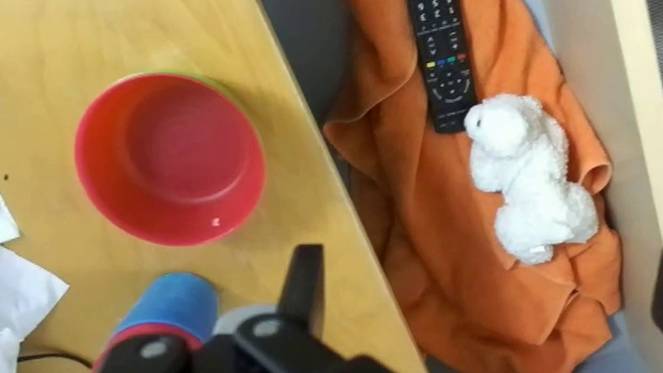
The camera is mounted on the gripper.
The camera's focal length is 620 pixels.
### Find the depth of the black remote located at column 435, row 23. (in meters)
Somewhere near 0.605 meters.

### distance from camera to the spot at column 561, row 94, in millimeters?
Close to 648 millimeters.

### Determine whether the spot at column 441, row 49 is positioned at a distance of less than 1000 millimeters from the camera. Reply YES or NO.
YES

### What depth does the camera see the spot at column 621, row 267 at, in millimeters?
702 millimeters.

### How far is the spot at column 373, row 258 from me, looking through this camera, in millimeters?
Looks like 491 millimeters.

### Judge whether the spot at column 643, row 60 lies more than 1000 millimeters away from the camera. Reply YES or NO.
NO

